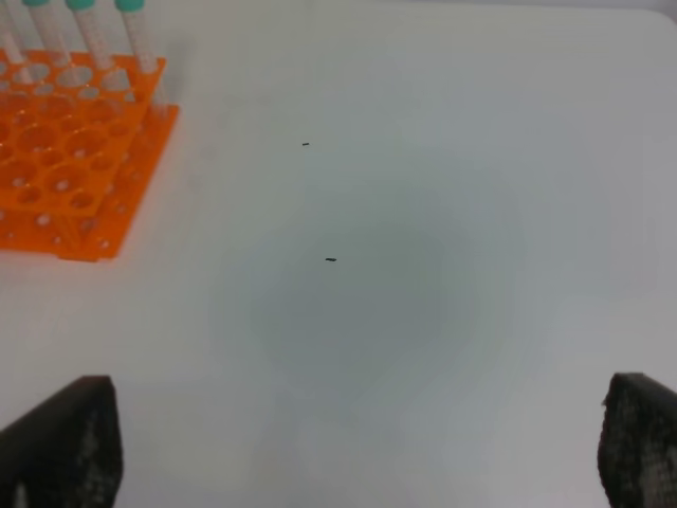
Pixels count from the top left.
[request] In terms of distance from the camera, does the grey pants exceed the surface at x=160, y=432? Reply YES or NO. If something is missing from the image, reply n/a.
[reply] n/a
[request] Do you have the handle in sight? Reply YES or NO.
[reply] NO
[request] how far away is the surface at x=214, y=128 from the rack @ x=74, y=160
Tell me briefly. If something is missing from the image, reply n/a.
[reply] Looks like 5.6 inches.
